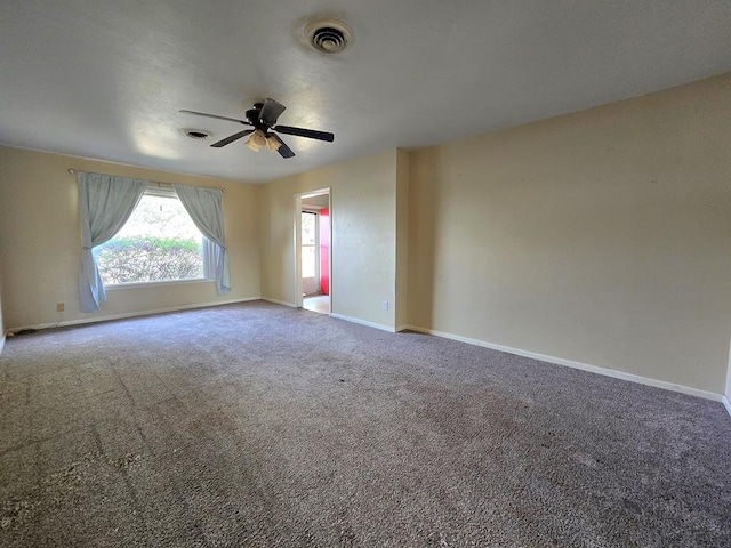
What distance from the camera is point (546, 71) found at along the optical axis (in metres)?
2.26

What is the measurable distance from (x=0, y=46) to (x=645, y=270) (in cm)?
494

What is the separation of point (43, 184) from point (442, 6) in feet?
17.7

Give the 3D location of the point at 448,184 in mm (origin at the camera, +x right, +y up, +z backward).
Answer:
(1031, 1116, -3889)

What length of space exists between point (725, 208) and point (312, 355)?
12.2 ft

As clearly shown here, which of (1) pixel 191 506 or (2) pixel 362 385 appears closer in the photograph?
(1) pixel 191 506

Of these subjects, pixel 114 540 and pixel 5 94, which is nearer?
pixel 114 540

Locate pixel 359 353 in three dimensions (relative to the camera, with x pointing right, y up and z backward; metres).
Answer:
(-0.07, -0.88, -3.45)

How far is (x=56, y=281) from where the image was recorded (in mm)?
4387

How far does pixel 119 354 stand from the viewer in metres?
3.38

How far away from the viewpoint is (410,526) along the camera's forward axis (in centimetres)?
134

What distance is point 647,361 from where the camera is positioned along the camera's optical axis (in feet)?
8.86

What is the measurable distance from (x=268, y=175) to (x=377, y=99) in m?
3.46

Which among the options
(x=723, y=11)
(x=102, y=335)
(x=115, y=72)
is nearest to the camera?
(x=723, y=11)

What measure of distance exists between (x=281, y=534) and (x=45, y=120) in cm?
427

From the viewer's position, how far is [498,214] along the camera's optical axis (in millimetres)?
3506

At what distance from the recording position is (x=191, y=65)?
7.20ft

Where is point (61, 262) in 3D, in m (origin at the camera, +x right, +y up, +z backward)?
(-4.29, 0.17, -4.41)

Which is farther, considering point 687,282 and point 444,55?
point 687,282

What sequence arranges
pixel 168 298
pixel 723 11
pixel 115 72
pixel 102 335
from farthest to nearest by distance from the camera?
pixel 168 298 > pixel 102 335 > pixel 115 72 > pixel 723 11

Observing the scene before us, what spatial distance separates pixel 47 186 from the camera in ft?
13.9

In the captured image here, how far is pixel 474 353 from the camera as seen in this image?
3.46m

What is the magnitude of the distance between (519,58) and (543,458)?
2519mm
